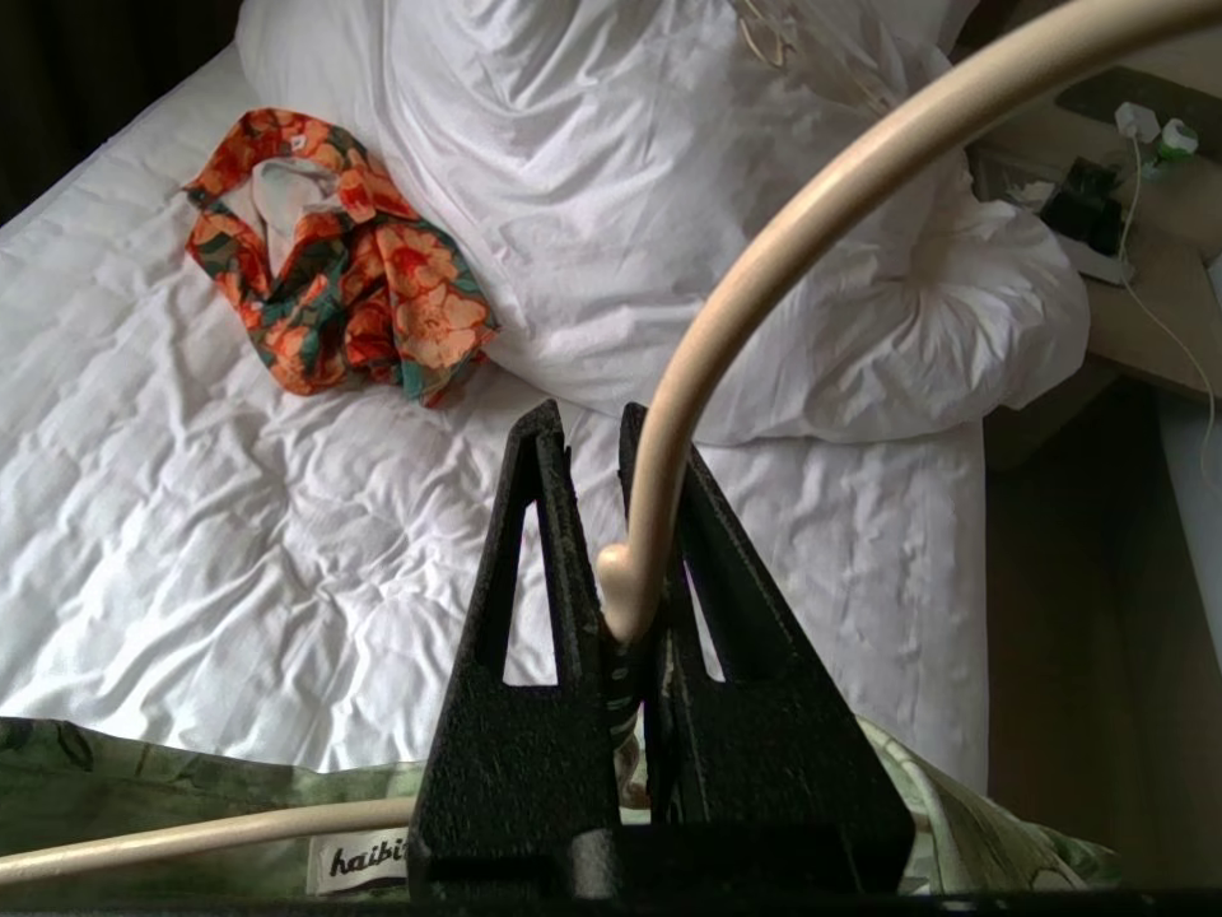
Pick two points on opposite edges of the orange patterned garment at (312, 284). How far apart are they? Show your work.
Physical size ≈ 22.3 cm
Opposite edges: (252, 339), (404, 200)
Size in the image = √((404 - 252)² + (339 - 200)²) = 206 px
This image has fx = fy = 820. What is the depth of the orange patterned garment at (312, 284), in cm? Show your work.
Depth = focal length · physical size / size in the image = 820 · 22.3 / 206 = 88.8 cm
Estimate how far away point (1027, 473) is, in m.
1.842
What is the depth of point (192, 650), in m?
0.683
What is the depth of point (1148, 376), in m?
1.300
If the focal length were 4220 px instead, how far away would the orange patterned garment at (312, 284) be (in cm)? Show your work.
Depth = focal length · physical size / size in the image = 4220 · 22.3 / 206 = 456.8 cm
